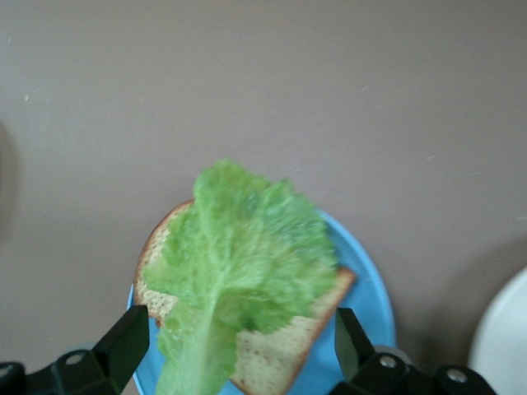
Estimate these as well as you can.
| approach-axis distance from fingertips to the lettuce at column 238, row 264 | 1.3 in. |
